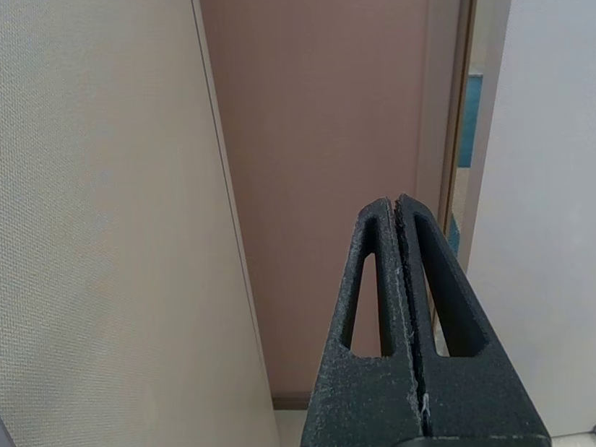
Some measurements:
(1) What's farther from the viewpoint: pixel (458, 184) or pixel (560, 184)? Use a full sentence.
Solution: Ranking pixel (458, 184) and pixel (560, 184) by depth, the farther comes out as pixel (458, 184).
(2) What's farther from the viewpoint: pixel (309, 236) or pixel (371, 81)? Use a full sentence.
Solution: Ranking pixel (309, 236) and pixel (371, 81) by depth, the farther comes out as pixel (309, 236).
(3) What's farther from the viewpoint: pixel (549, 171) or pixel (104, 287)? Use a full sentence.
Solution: Ranking pixel (549, 171) and pixel (104, 287) by depth, the farther comes out as pixel (549, 171).
